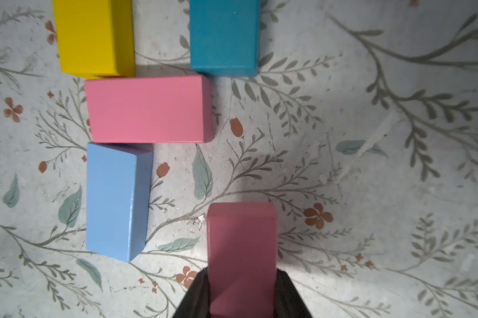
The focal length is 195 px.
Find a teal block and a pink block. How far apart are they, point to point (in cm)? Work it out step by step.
Teal block: pixel (224, 36), depth ≈ 8.3 cm
Pink block: pixel (148, 110), depth ≈ 9.4 cm
Gap in the image plane ≈ 4.6 cm
Depth gap = 9.4 − 8.3 = 1.1 cm
Distance = √(gap in the image plane² + depth gap²) = √(4.6² + 1.1²) = 4.7 cm
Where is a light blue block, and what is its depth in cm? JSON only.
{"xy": [116, 201], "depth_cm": 10.6}
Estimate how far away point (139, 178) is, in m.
0.106
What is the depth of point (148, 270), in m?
0.129
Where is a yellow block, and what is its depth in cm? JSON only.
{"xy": [94, 37], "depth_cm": 9.0}
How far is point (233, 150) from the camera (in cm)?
10.6
